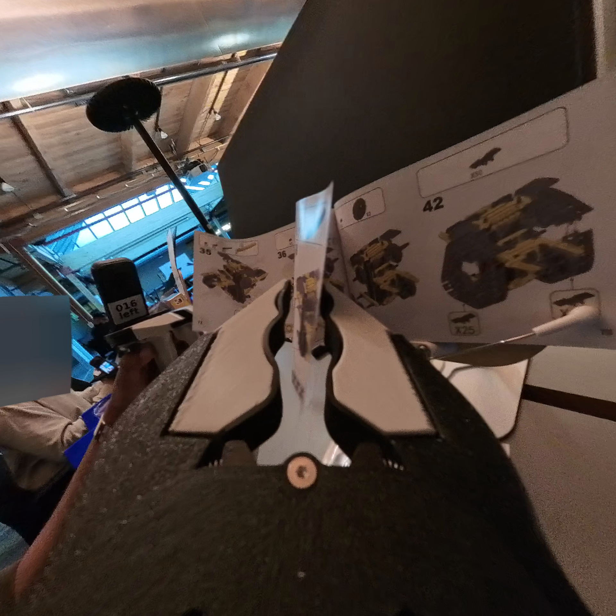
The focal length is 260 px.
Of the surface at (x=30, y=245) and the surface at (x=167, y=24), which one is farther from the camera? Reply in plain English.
Seen from the camera, of the surface at (x=167, y=24) and the surface at (x=30, y=245) the further one is the surface at (x=30, y=245).

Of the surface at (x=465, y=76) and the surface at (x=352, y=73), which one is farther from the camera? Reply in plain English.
Seen from the camera, of the surface at (x=352, y=73) and the surface at (x=465, y=76) the further one is the surface at (x=352, y=73).

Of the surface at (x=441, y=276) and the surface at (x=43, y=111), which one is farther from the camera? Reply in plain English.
Seen from the camera, of the surface at (x=43, y=111) and the surface at (x=441, y=276) the further one is the surface at (x=43, y=111).

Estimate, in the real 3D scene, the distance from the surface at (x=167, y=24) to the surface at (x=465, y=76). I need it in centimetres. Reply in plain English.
The actual distance between the surface at (x=167, y=24) and the surface at (x=465, y=76) is close to 305.0 centimetres.

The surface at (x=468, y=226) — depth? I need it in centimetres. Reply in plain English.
From where the picture was taken, the surface at (x=468, y=226) is about 16.1 centimetres away.

